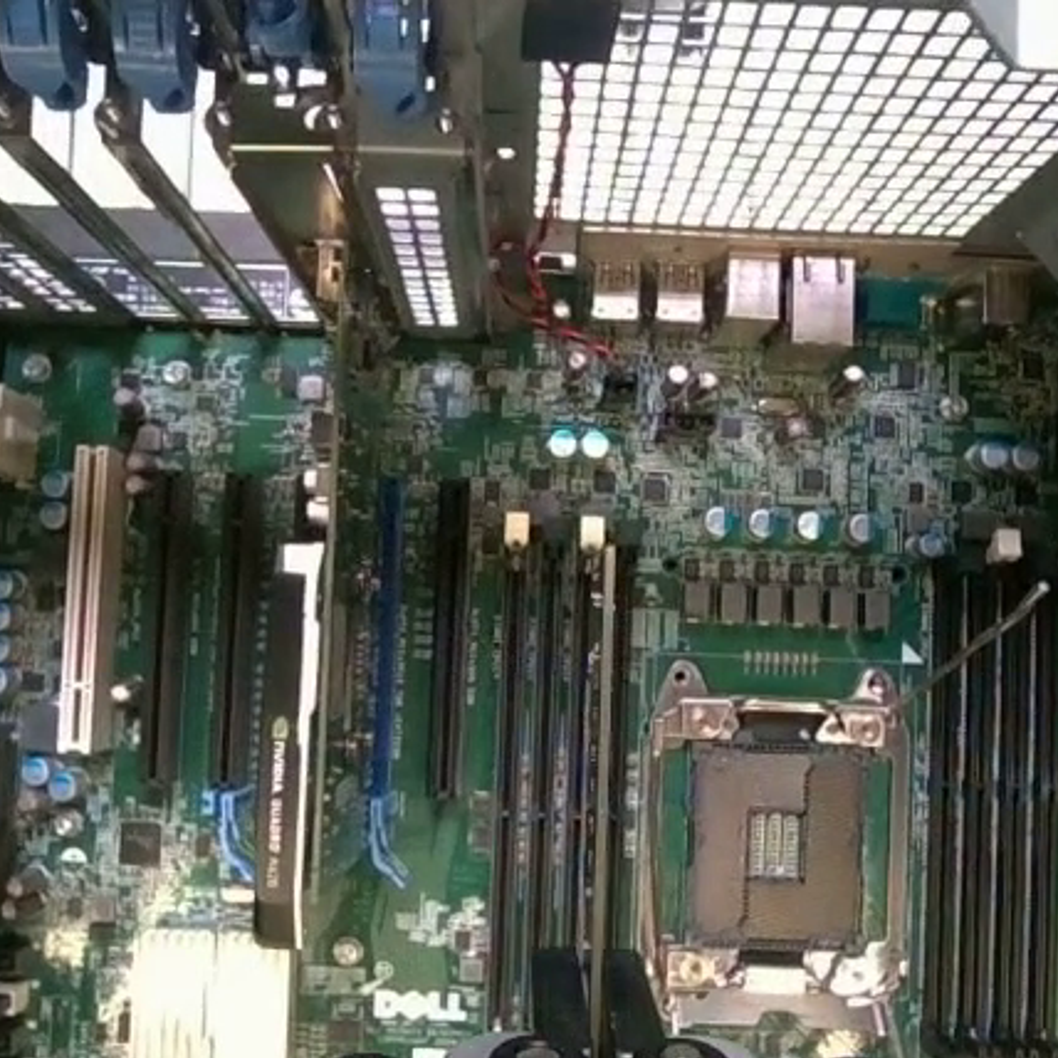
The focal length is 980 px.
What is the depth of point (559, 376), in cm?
28.5
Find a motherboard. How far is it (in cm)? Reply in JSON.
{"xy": [416, 666], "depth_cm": 28.1}
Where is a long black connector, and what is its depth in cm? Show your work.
Position in the image: (453, 517)
Edge pixels: (445, 802), (456, 481)
Size in pixels = sqrt((456 - 445)^2 + (802 - 481)^2) = 321 px
Physical size ≈ 9.1 cm
Distance from the camera = focal length * physical size / size in pixels = 980 * 9.1 / 321 = 27.8 cm
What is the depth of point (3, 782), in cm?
27.2
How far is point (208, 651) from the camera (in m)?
0.28
